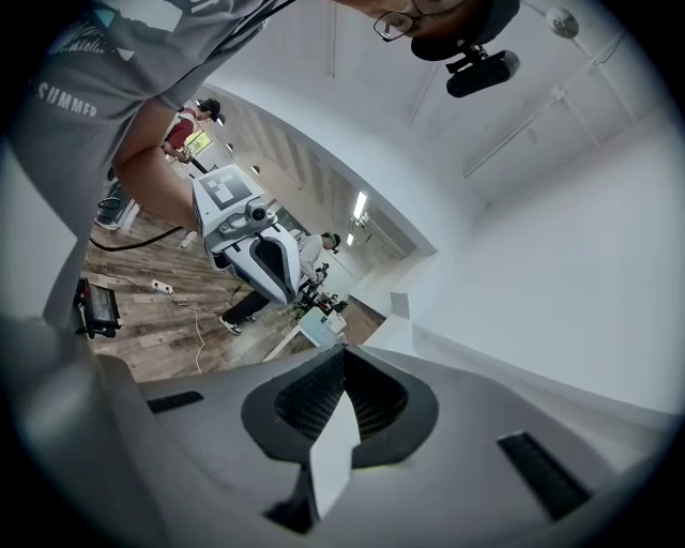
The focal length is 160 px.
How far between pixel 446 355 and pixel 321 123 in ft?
7.36

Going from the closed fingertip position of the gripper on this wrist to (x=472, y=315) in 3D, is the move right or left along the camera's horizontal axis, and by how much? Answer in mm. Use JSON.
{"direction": "right", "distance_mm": 660}

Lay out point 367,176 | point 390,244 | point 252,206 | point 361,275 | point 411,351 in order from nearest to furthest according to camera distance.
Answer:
point 252,206, point 411,351, point 367,176, point 390,244, point 361,275

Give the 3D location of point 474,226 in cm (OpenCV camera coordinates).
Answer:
(133.4, -44.9, 136.5)

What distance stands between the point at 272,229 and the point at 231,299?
241.3cm

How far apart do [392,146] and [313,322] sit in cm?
212.8

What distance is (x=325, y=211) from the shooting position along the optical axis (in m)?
5.77

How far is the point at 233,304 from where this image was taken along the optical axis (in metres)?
1.99

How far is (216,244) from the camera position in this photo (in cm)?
17.3

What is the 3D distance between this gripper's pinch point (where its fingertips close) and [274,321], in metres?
2.88

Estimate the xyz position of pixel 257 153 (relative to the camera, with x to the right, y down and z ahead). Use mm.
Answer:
(-3715, -5013, 5586)

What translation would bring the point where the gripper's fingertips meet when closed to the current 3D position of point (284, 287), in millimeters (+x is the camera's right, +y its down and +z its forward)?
(-68, -32, 88)

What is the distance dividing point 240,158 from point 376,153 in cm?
741.5

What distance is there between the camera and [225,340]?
136.4 centimetres

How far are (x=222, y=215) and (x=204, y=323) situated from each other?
69.51 inches

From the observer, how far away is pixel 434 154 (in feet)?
4.55

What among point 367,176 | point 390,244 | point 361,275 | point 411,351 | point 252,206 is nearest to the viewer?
point 252,206

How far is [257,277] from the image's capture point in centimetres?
18.3

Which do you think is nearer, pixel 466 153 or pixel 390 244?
pixel 466 153

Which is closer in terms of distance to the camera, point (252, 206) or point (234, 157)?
point (252, 206)

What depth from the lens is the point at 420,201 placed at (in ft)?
4.30

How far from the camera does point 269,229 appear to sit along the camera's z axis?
0.22m

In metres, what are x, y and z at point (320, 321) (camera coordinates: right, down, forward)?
(-0.316, 0.693, 2.116)

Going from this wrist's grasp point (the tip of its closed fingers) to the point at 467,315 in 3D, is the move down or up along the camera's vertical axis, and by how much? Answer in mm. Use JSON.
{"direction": "down", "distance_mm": 184}

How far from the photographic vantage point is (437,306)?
102.6 centimetres

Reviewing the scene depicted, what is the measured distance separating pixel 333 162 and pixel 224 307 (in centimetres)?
210.0

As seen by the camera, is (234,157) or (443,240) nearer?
(443,240)
